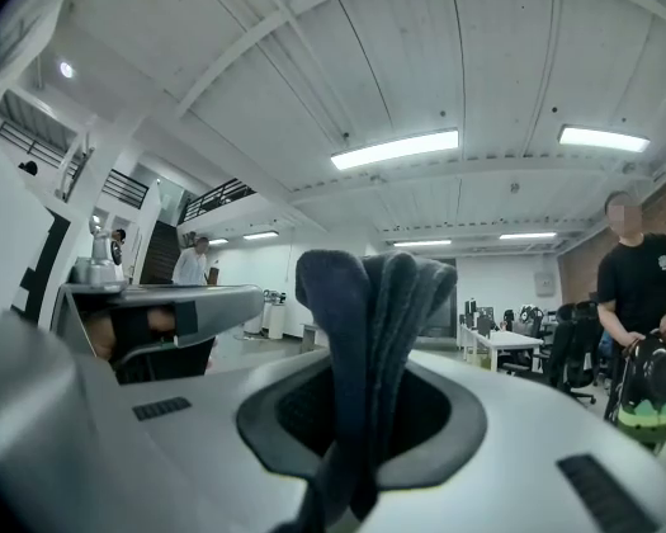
depth from camera for the spot at pixel (500, 161)
Use m. Roughly is fine. Digits only. Answer: 1.5
depth from camera for the spot at pixel (534, 193)
Use m. Roughly is fine. Digits only. Answer: 1.9
depth from camera for the spot at pixel (477, 357)
Use m. Roughly is fine. Digits only. Answer: 2.8
depth from camera for the spot at pixel (336, 183)
Use m. Roughly is fine. Digits only. Answer: 2.7
depth from camera for the spot at pixel (268, 160)
Use m. Roughly is fine. Digits only. Answer: 2.5
